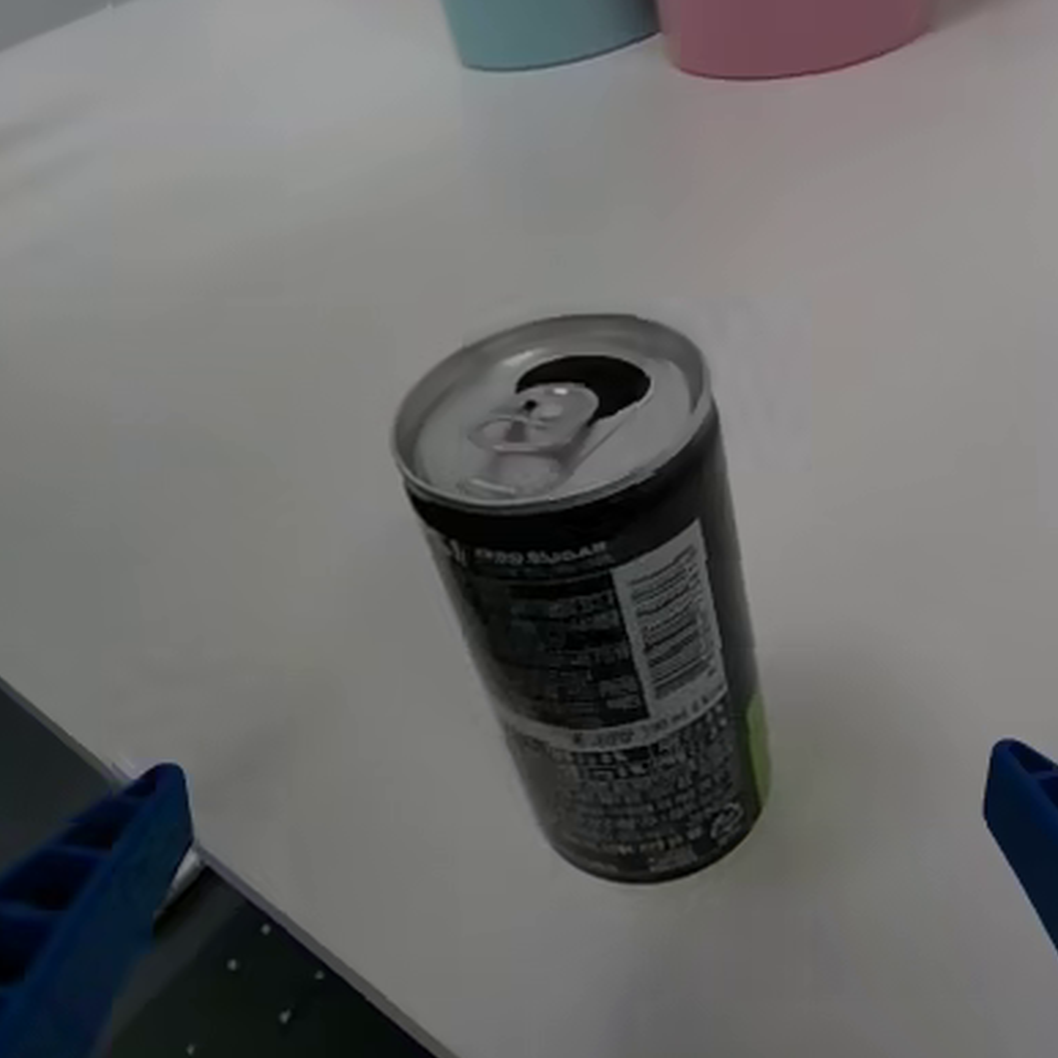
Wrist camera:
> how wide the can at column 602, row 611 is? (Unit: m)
~0.05 metres.
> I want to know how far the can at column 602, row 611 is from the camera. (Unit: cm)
~17 centimetres.
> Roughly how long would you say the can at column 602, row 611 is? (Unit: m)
~0.11 metres.
